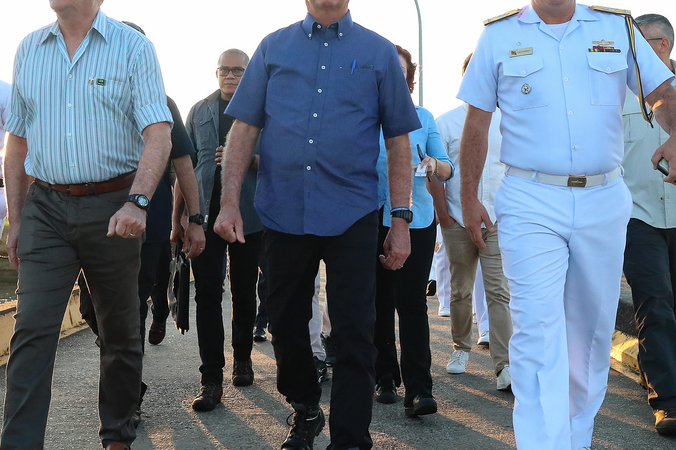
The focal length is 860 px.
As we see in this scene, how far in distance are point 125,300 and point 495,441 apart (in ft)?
6.71

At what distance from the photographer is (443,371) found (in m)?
6.71

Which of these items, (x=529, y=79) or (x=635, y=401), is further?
(x=635, y=401)

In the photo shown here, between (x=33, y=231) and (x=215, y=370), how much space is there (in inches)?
85.2

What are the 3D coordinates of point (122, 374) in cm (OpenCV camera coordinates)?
(-99, 69, 390)

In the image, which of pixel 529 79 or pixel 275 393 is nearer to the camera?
pixel 529 79

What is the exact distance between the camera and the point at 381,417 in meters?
5.14

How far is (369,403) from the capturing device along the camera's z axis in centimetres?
354

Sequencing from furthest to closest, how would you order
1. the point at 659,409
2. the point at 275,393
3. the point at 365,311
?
the point at 275,393 > the point at 659,409 > the point at 365,311

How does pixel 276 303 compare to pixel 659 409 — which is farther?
pixel 659 409

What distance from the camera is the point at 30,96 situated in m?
3.77

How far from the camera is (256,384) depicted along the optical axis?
20.4ft

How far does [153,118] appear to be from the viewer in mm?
3728

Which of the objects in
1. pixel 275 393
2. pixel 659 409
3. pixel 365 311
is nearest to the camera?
pixel 365 311

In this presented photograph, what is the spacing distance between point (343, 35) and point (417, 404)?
228 cm

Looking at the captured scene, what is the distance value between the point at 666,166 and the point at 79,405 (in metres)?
3.74

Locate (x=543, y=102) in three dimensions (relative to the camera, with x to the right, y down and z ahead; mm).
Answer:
(877, -527, 3798)

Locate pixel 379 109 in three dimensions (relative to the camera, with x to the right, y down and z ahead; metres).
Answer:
(0.18, -0.51, 3.85)

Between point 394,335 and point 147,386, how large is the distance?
1771 mm

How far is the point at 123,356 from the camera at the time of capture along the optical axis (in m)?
3.91

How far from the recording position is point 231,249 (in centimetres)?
591

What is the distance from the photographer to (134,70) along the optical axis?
12.5 ft

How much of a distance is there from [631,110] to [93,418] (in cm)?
367
